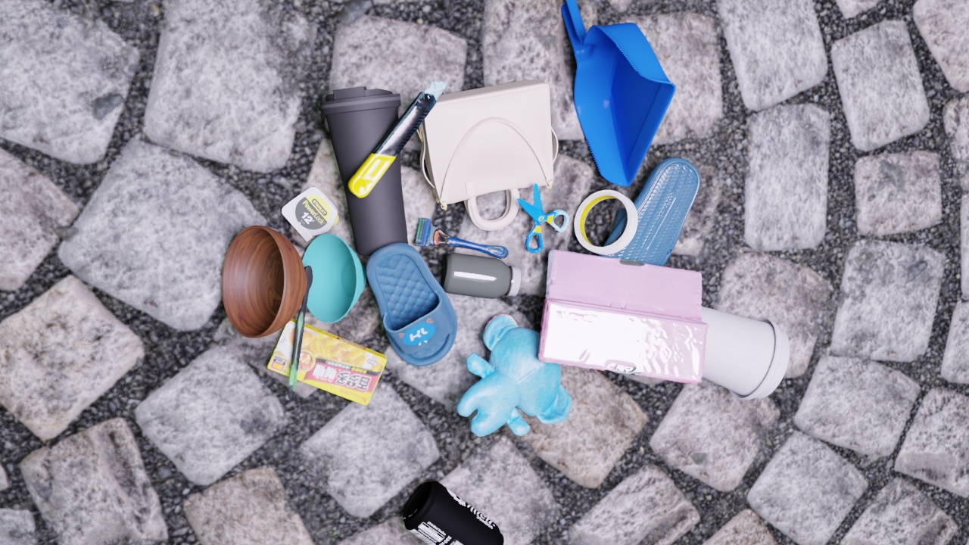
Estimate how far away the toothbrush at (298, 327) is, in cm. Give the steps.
Edge pixels: (309, 266), (290, 387)
Real size across the view ≈ 17.1 cm
Apparent size = √((309 - 290)² + (387 - 266)²) = 122 px
Focal length ≈ 690 px
Depth = focal length · real size / apparent size = 690 · 17.1 / 122 = 96.7 cm
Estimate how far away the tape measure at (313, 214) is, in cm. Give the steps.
Edge pixels: (297, 195), (327, 231)
Real size across the view ≈ 6.6 cm
Apparent size = √((327 - 297)² + (231 - 195)²) = 47 px
Depth = focal length · real size / apparent size = 690 · 6.6 / 47 = 96.9 cm
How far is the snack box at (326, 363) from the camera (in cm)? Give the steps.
Edge pixels: (277, 342), (378, 381)
Real size across the view ≈ 15.5 cm
Apparent size = √((378 - 277)² + (381 - 342)²) = 108 px
Depth = focal length · real size / apparent size = 690 · 15.5 / 108 = 99.0 cm
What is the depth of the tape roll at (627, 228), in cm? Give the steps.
Edge pixels: (605, 189), (605, 255)
Real size across the view ≈ 9.6 cm
Apparent size = 255 - 189 = 66 px
Depth = focal length · real size / apparent size = 690 · 9.6 / 66 = 100.4 cm
